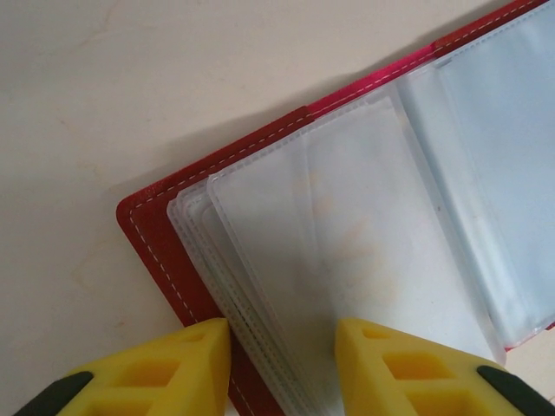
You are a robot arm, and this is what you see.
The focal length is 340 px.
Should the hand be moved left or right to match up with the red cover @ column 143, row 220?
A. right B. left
B

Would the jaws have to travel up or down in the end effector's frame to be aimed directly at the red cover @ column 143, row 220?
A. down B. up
B

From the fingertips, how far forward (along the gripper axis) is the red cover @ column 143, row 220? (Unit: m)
0.011 m.

